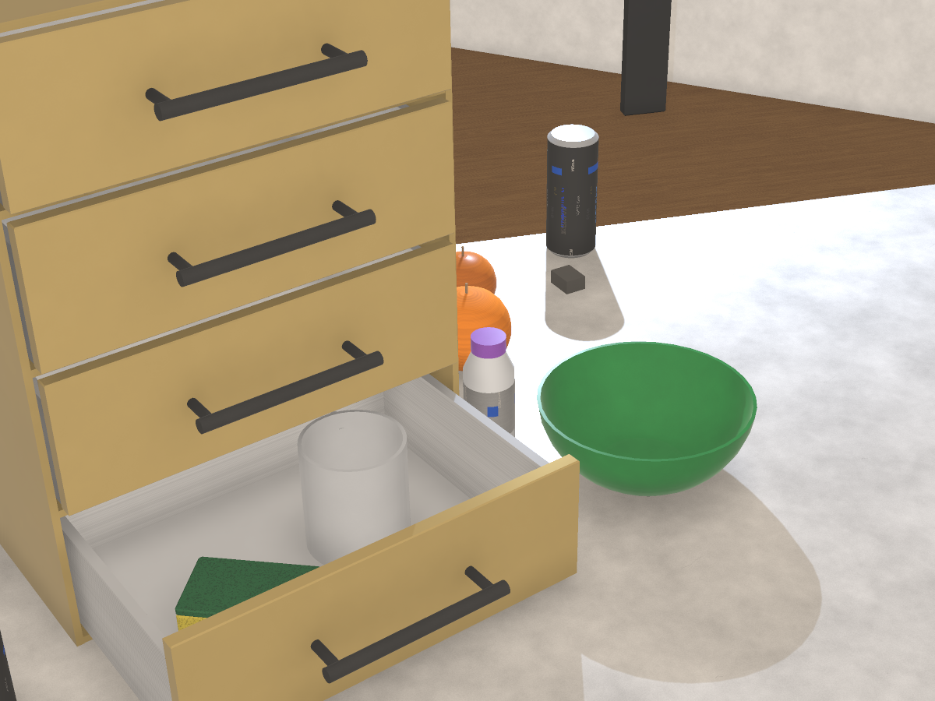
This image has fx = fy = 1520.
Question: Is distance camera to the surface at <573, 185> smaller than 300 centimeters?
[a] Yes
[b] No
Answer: a

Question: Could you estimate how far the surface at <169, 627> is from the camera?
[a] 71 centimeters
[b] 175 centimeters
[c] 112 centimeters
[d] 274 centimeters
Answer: c

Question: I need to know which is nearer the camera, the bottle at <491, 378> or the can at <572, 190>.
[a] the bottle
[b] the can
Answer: a

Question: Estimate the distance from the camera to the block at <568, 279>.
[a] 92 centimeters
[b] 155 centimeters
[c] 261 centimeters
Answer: b

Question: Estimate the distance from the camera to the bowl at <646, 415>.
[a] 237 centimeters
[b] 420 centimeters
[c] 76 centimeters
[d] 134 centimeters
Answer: d

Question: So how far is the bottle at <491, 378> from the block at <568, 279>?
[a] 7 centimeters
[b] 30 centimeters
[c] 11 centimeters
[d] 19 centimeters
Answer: b

